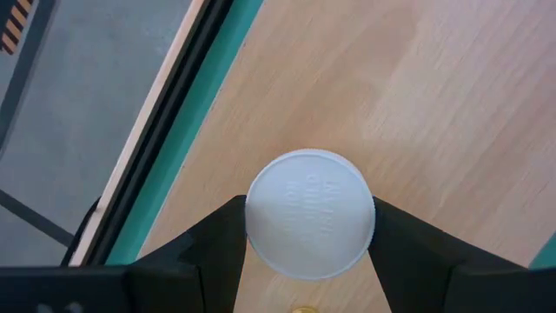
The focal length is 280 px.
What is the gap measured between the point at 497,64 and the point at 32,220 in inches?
68.47

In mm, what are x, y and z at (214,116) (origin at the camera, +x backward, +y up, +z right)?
(-143, 21, -34)

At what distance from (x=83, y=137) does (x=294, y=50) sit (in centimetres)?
136.6

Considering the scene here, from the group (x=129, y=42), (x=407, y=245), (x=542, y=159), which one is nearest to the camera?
(x=407, y=245)

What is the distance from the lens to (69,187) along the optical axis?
4.083ft

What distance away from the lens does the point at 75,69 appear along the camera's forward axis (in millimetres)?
1164

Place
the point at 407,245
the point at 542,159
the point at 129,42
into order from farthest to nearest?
the point at 129,42 > the point at 542,159 > the point at 407,245

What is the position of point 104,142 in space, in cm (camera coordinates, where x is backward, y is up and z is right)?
(-119.1, 7.1, -74.9)

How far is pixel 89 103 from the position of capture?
3.857 ft

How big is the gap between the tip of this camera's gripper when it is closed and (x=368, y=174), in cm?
4.4

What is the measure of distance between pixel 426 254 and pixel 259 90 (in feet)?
0.332

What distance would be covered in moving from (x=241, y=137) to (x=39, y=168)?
1537 millimetres

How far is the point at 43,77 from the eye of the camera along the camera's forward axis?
3.889ft

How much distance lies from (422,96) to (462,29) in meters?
0.032

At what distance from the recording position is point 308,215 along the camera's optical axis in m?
0.081

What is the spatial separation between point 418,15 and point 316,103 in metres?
0.059

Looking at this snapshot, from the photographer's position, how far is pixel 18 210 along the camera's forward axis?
1294 mm

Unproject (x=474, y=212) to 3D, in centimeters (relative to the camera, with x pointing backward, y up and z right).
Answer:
(-13.2, -2.5, 9.2)

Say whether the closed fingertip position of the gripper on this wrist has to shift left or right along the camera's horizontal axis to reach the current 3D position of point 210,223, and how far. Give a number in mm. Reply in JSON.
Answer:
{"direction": "left", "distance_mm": 30}

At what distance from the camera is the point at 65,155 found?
1224mm

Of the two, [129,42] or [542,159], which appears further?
[129,42]

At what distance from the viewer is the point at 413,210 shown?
13.6cm

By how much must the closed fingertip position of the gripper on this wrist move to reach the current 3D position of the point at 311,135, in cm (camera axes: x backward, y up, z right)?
(-2.8, 3.1, 0.5)

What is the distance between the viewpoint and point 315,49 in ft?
0.433

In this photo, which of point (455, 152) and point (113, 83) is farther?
point (113, 83)

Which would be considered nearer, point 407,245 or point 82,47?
point 407,245

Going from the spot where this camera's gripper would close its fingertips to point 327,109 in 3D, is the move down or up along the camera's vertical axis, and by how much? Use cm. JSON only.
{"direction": "up", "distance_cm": 4.3}
